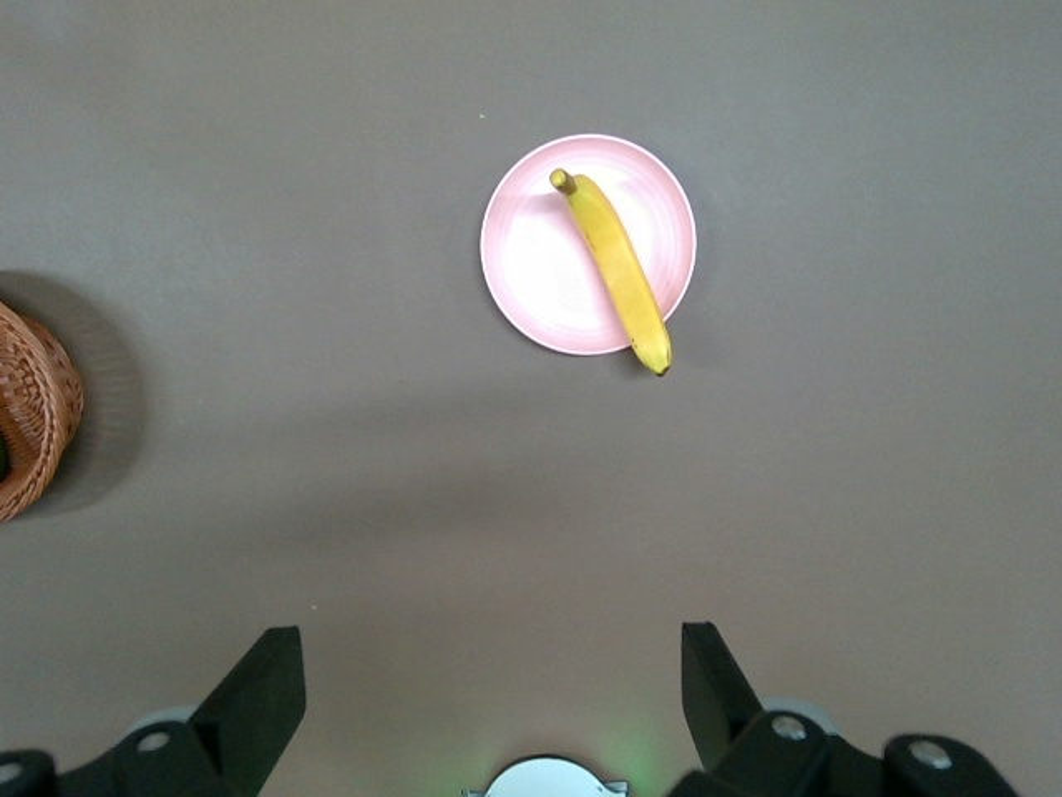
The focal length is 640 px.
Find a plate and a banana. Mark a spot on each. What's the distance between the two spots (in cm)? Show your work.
Plate: pixel (535, 266), depth ≈ 60.3 cm
Banana: pixel (614, 274), depth ≈ 55.9 cm
Difference across the image ≈ 7.1 cm
Depth difference = 60.3 − 55.9 = 4.4 cm
Distance = √(difference across the image² + depth difference²) = √(7.1² + 4.4²) = 8.4 cm
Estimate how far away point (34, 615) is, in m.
0.695
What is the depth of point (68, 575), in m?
0.685
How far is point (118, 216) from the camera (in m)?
0.614
